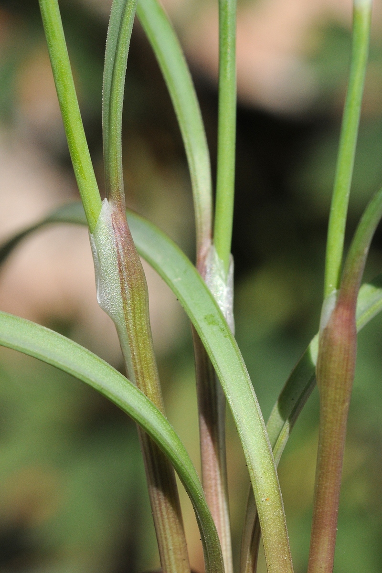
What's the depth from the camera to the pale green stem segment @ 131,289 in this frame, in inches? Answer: approximately 2.8 inches
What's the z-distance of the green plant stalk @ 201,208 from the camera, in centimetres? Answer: approximately 8.5 centimetres
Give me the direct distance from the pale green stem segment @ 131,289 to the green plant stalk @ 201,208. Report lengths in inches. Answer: approximately 0.7 inches
